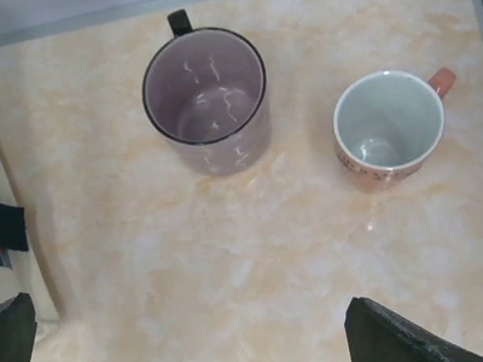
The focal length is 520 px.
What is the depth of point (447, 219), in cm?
39.8
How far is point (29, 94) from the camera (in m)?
0.495
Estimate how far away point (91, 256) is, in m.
0.450
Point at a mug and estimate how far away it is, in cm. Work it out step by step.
Pixel: (390, 114)
Edges: (393, 72), (399, 180)
Span in the image = √((399 − 393)² + (180 − 72)²) = 108 px
True span ≈ 7.2 cm
Depth = focal length × true span ÷ span in the image = 520 × 7.2 ÷ 108 = 34.7 cm
